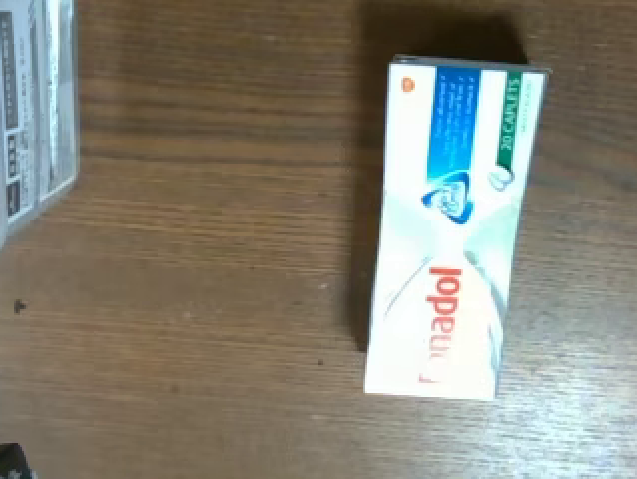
Q1. Longest side of the white box near (463, 105) — how long? Tell me briefly.
A1. Along its longest axis, the white box near (463, 105) measures 4.7 inches.

Q2. To grasp the white box near (463, 105), what opening width is needed? Tell me briefly.
A2. The true width of the white box near (463, 105) is 1.8 inches.

